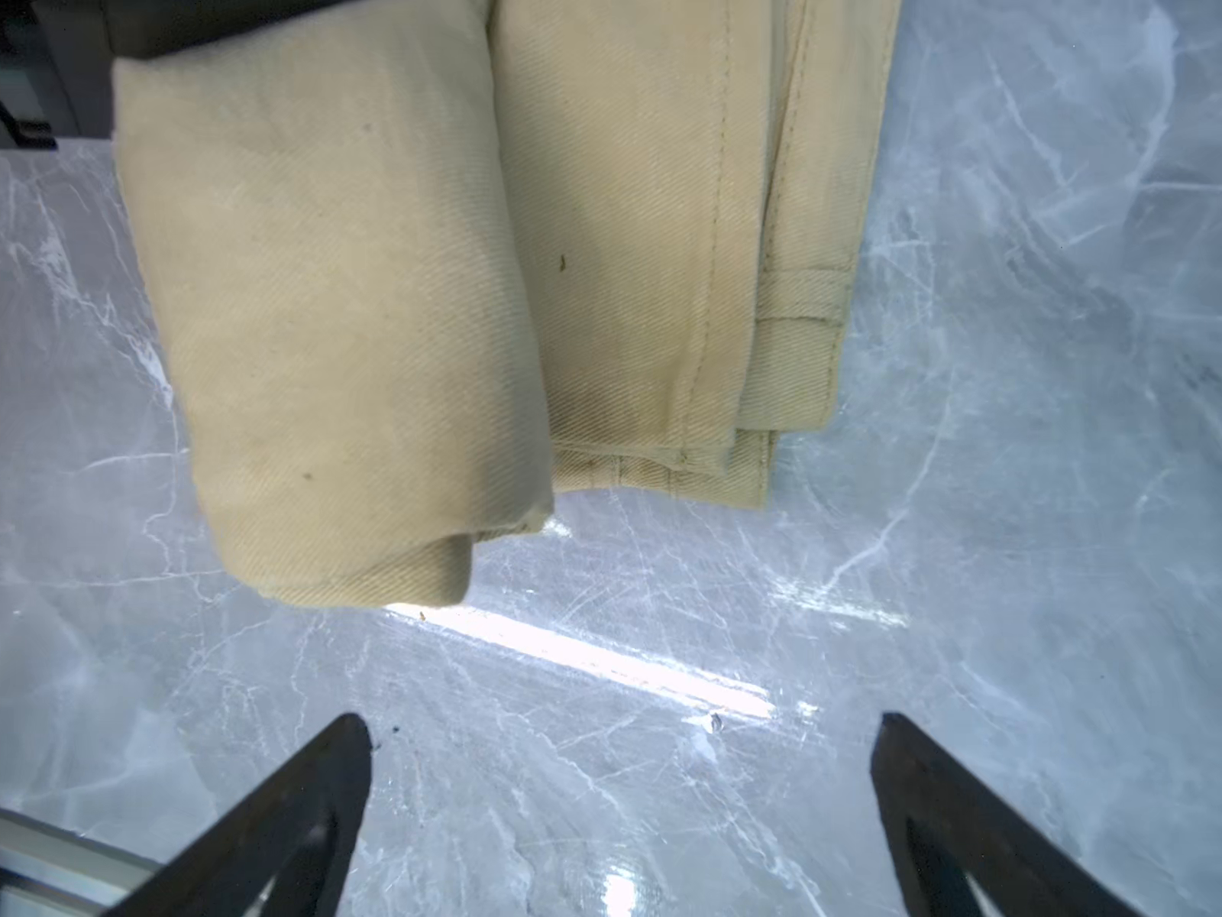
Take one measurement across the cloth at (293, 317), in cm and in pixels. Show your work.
True span ≈ 8.4 cm
Edge pixels: (160, 337), (522, 284)
Span in the image = √((522 - 160)² + (337 - 284)²) = 366 px
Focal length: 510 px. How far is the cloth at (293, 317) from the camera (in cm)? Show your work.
Distance = focal length · true span / span in the image = 510 · 8.4 / 366 = 11.7 cm
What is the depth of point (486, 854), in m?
0.208
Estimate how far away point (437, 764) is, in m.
0.208
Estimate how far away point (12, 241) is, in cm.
21.3
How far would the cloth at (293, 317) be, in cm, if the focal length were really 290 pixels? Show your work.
Distance = focal length · true span / span in the image = 290 · 8.4 / 366 = 6.7 cm
